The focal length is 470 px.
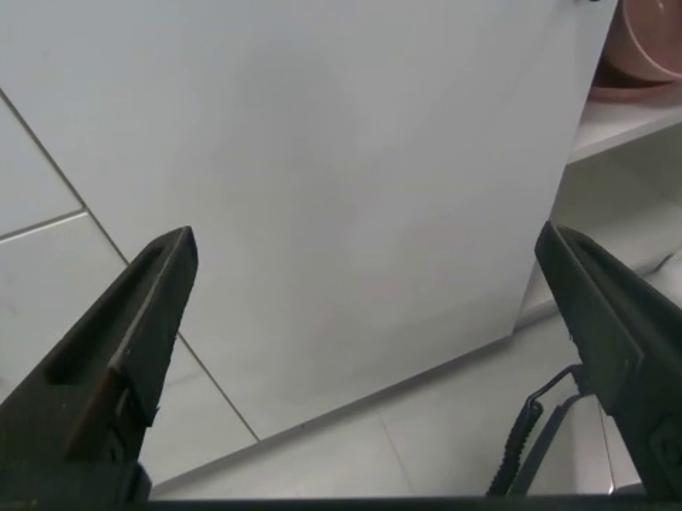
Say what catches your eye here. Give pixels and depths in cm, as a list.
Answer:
- pink bowl (671,34): 47.6 cm

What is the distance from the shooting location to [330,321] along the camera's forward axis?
447 millimetres

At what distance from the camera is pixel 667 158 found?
72.8 cm

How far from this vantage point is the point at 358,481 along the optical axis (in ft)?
2.116

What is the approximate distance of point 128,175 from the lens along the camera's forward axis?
0.861 feet

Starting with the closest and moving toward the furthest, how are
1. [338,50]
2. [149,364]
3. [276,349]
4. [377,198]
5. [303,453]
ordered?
[149,364] → [338,50] → [377,198] → [276,349] → [303,453]

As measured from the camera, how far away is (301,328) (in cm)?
43.9

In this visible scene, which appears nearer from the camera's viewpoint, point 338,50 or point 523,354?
point 338,50

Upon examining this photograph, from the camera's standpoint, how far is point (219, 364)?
0.429m

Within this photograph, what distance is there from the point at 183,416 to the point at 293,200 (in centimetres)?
28.4

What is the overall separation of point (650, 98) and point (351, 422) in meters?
0.557

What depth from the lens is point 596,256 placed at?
0.109 meters

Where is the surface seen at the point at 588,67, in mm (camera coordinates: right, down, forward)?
(182, -138, 343)

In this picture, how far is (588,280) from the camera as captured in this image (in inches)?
4.07

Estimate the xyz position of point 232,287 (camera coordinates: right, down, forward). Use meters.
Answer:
(-0.084, 0.025, 0.362)

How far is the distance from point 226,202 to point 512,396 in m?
0.576

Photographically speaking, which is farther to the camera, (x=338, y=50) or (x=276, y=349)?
(x=276, y=349)

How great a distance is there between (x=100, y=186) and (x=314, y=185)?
132 millimetres
